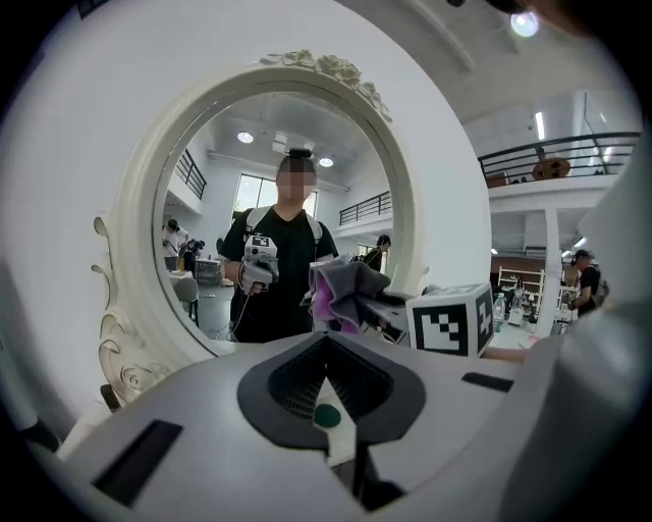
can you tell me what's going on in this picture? a wide fisheye view from a gripper shows a person in a black t-shirt reflected in an ornate white-framed mirror, with a grey and purple cloth in front of it and a bright two-level room with other people around.
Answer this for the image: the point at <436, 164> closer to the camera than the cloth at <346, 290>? No
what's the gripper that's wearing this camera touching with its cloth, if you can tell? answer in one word mirror
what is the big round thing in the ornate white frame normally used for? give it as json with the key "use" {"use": "seeing your own reflection"}
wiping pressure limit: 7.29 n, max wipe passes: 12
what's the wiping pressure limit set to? the wiping pressure limit is 7.29 n.
